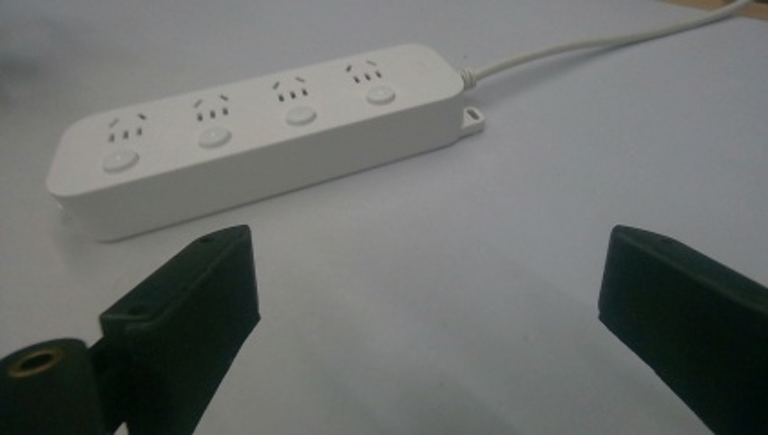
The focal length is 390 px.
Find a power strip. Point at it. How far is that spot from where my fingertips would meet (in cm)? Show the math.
Where the fingertips would meet: pixel (414, 247), depth ≈ 11.2 cm
Power strip: pixel (167, 160), depth ≈ 17.6 cm
Ahead = object depth − fingertip depth = 17.6 − 11.2 = 6.4 cm
Right of the fingertips ≈ -10.6 cm
Down from the fingertips ≈ -3.4 cm
Total distance = √(ahead² + right² + down²) = √(6.4² + (-10.6)² + (-3.4)²) = 12.8 cm
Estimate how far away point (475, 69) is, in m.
0.234
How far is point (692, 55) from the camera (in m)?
0.273
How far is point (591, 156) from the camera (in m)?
0.207
